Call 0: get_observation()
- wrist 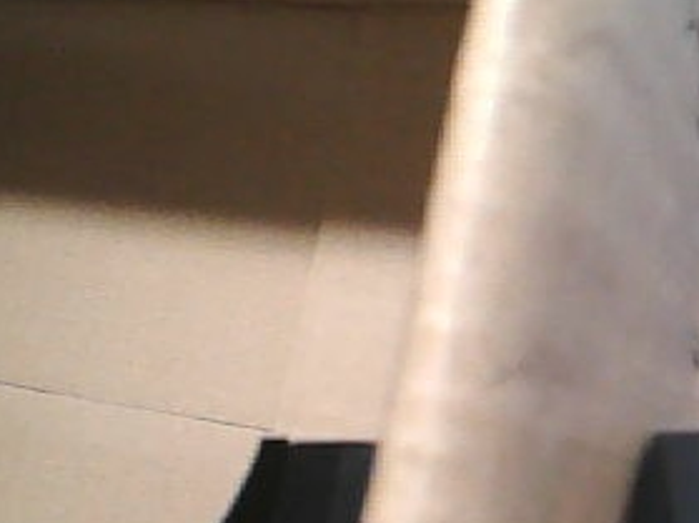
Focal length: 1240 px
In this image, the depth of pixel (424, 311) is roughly 8.9 cm.
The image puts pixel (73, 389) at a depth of 38.0 cm.
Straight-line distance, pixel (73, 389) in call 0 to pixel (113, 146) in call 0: 7.4 cm.
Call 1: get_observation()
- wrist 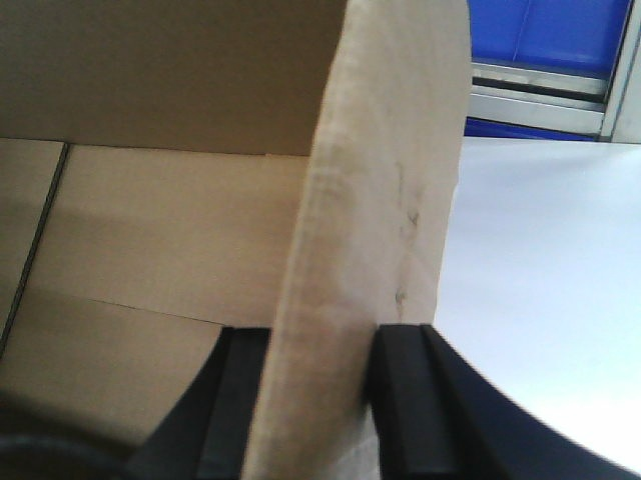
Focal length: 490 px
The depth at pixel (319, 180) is 8.3 cm.
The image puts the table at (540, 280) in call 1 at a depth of 54.8 cm.
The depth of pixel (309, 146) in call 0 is 36.1 cm.
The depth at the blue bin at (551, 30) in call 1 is 69.2 cm.
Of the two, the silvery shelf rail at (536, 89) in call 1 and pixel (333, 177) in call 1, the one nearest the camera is pixel (333, 177) in call 1.
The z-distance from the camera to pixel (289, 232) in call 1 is 38.7 cm.
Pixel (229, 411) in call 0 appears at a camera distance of 35.1 cm.
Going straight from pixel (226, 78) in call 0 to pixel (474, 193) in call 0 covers 29.1 cm.
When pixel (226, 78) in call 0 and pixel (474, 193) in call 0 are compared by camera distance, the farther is pixel (226, 78) in call 0.
